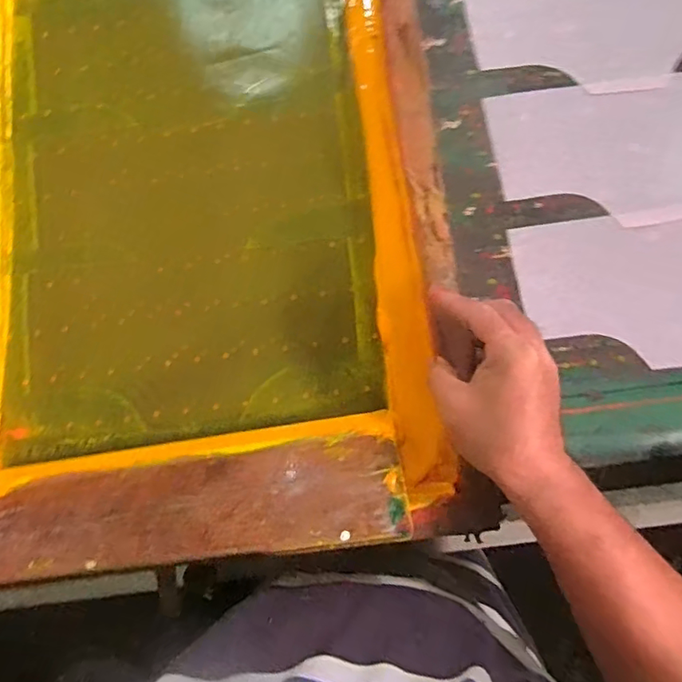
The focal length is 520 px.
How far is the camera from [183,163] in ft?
1.701

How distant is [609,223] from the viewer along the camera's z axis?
0.556 metres

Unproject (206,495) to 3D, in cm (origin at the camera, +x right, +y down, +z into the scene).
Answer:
(-11.3, 12.4, 44.3)

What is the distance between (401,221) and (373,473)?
0.230 m

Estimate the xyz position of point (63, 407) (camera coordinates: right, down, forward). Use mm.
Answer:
(-279, 62, 516)

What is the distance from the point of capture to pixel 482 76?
56.5 centimetres

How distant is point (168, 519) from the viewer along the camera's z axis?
1.425 feet

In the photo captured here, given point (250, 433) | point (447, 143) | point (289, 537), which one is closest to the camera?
point (289, 537)

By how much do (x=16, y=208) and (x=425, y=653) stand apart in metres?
0.549

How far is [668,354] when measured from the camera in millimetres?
553

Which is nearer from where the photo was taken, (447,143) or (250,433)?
(250,433)

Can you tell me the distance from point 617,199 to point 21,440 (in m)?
0.672

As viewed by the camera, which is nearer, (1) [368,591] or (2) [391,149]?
(1) [368,591]

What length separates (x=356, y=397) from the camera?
0.497 m

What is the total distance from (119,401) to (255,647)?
25.3 centimetres

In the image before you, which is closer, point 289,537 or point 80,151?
point 289,537

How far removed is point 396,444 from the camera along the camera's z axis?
45.8 cm

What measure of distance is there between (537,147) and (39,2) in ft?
1.942

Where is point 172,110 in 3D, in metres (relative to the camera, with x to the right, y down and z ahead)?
(-0.184, -0.252, 0.524)

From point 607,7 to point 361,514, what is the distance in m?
0.614

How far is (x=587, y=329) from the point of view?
1.836 ft

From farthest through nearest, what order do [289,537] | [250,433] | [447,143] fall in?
[447,143], [250,433], [289,537]

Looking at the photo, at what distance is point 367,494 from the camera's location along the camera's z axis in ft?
1.403
